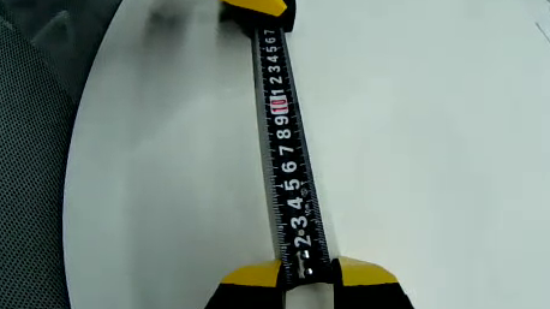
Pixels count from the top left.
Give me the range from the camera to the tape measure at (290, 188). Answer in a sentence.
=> It's about 12.7 centimeters away.
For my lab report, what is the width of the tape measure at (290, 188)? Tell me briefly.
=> About 2.3 centimeters, judging by the image.
